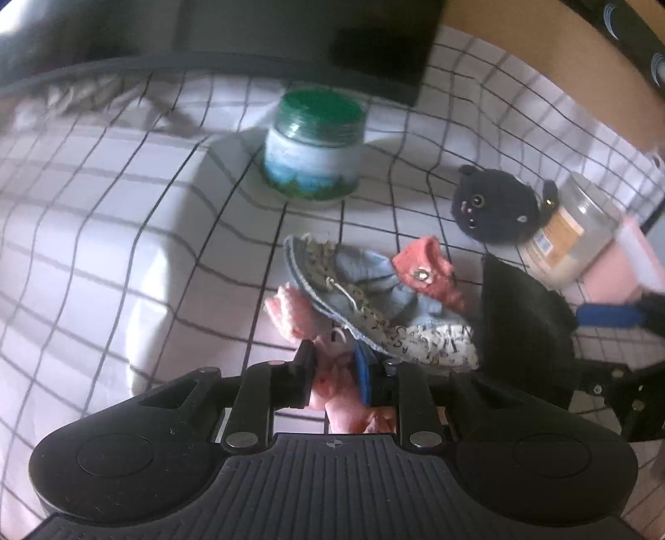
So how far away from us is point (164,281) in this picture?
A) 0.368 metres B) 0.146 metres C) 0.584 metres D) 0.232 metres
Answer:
B)
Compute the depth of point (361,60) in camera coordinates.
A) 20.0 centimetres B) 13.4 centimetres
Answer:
A)
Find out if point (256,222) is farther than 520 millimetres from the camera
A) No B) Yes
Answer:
A)
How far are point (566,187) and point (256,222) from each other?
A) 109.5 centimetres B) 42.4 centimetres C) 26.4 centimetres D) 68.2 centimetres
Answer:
C)
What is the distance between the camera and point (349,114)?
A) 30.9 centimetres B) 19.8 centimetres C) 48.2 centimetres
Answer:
B)
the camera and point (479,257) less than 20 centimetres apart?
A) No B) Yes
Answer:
A)
